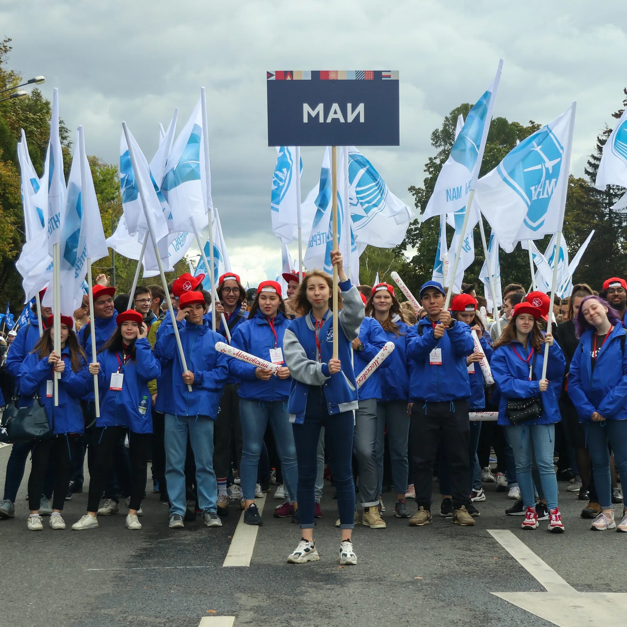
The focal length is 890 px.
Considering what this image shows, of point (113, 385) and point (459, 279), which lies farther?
point (459, 279)

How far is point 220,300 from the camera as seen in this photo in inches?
392

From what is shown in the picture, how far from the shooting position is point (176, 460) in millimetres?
7699

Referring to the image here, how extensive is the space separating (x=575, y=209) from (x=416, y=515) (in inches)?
2027

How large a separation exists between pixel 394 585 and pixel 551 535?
2.16 meters

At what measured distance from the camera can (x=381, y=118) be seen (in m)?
6.58

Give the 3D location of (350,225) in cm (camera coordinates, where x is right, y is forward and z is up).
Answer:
(52, 1242, 122)

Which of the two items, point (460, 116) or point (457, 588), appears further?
point (460, 116)

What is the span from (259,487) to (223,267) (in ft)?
27.5

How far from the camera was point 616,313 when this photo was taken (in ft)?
25.9

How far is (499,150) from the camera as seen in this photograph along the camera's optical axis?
1731 inches

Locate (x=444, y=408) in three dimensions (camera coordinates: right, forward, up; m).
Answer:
(1.13, 7.68, -0.82)

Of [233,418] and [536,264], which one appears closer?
[233,418]

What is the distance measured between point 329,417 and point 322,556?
1.04m

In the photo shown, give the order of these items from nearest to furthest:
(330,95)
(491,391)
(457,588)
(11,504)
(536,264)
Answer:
(457,588)
(330,95)
(11,504)
(491,391)
(536,264)

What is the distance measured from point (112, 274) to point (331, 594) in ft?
182

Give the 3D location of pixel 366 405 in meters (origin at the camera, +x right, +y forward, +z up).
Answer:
(0.46, 7.68, -0.80)

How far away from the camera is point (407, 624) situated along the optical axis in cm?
476

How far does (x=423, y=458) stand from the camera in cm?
770

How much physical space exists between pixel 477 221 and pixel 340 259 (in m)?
7.94

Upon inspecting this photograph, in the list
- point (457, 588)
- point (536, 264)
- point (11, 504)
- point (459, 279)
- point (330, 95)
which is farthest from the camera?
point (536, 264)

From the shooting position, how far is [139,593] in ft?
17.8

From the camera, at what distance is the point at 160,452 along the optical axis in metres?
9.06
